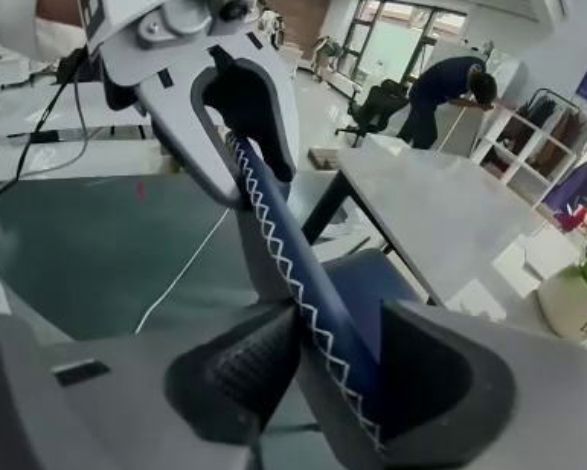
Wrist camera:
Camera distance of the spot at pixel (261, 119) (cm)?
16.6 centimetres
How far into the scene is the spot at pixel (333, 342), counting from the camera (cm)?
10.1 centimetres
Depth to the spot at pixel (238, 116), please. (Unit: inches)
7.2 inches
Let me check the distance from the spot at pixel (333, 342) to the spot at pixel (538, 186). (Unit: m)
2.895 metres
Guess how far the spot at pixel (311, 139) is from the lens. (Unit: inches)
109.8 inches
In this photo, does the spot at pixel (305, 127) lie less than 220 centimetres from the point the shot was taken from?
no
